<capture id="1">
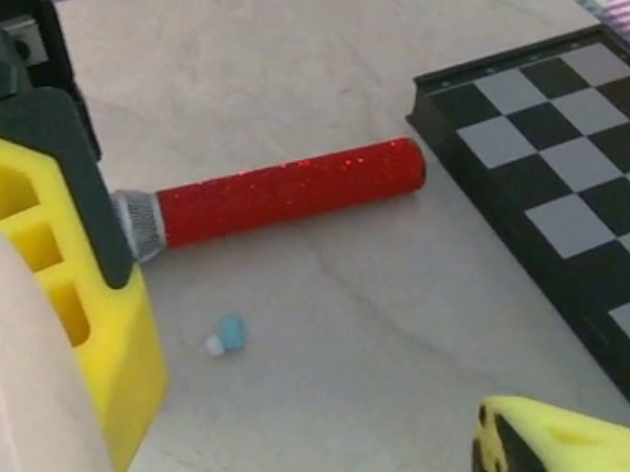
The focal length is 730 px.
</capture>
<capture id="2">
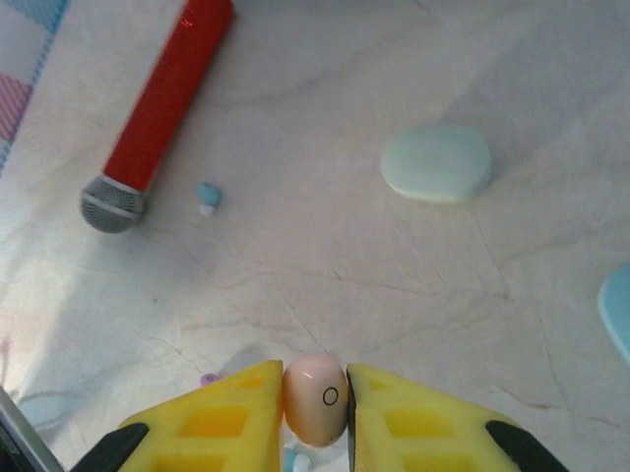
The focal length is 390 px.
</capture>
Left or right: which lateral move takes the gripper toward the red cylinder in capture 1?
left
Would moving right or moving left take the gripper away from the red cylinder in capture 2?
right
